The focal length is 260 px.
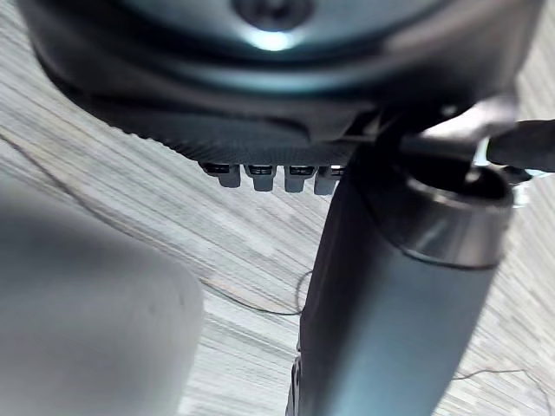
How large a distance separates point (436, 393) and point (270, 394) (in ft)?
2.72

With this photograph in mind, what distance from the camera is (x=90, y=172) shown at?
0.53 metres

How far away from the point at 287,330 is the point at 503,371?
1.19m

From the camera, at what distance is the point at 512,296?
1.21 m

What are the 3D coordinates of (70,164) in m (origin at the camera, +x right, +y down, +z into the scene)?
(-0.430, -0.115, 0.510)

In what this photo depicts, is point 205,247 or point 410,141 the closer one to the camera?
point 410,141

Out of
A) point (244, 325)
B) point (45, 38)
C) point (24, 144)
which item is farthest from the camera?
point (244, 325)

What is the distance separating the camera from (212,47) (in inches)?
1.54

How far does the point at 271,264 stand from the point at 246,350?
0.24 m

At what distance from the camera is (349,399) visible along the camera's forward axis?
0.05 meters

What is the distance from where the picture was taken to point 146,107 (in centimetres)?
4.6

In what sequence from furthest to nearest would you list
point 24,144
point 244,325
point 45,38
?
point 244,325 > point 24,144 > point 45,38

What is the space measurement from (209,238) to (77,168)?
298 millimetres

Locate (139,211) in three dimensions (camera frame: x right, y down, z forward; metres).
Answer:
(-0.327, -0.022, 0.567)

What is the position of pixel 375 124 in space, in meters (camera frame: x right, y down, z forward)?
(0.015, -0.017, 0.045)

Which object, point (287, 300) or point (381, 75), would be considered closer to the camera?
point (381, 75)

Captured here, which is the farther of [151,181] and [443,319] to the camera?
[151,181]

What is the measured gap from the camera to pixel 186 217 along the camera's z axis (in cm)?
61.4

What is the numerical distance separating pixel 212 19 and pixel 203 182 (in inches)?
24.81

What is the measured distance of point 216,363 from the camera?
2.177ft

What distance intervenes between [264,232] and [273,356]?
35.9cm

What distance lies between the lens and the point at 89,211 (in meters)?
0.53

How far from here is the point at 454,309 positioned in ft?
0.15
